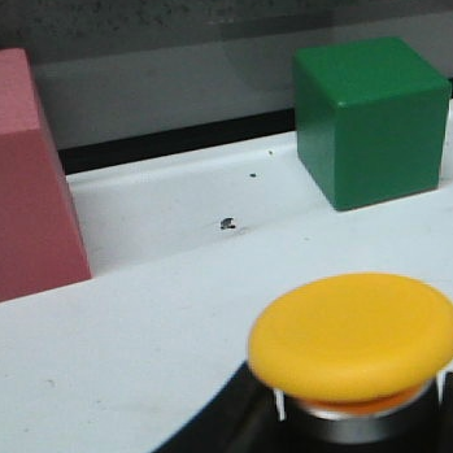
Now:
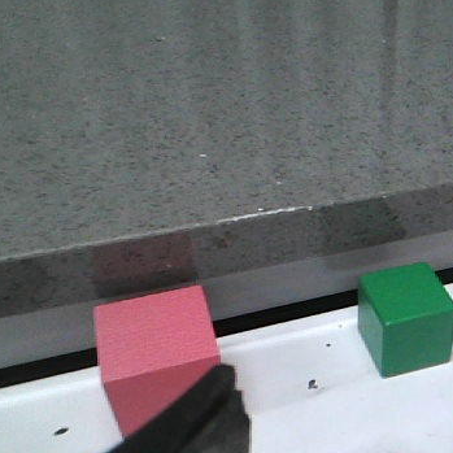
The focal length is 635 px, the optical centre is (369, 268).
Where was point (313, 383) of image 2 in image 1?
[229, 222]
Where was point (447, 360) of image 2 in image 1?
[433, 186]
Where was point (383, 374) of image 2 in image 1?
[338, 206]
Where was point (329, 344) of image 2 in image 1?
[253, 174]
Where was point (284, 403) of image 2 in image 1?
[181, 247]
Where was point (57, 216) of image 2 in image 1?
out of view
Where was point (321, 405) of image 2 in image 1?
[240, 249]
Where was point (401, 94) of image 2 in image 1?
out of view
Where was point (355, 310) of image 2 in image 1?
[293, 135]
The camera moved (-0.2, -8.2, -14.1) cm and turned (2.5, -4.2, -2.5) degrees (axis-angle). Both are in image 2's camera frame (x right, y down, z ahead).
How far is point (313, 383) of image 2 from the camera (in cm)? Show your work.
In image 1: (229, 222)
Lens distortion: small
Without the rotation = (229, 222) rotated by (-2.5, 4.2, 2.5) degrees = (279, 245)
Parallax in y = 245 − 383 = -138 px
Pixels from centre = 245 − 268 = -23 px
Depth = (focal length × move down − pixels from centre × move ahead) / parallax = (635 × (-8.2) − (-23) × (-14.1)) / (-138) = (-5207 − 324.3) / (-138) = -5531.3 / (-138) = 40.1 cm
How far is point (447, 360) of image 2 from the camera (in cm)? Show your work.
In image 1: (433, 186)
Lens distortion: small
Without the rotation = (433, 186) rotated by (-2.5, 4.2, 2.5) degrees = (483, 217)
Parallax in y = 217 − 360 = -143 px
Pixels from centre = 217 − 268 = -51 px
Depth = (focal length × move down − pixels from centre × move ahead) / parallax = (635 × (-8.2) − (-51) × (-14.1)) / (-143) = (-5207 − 719.1) / (-143) = -5926.1 / (-143) = 41.4 cm
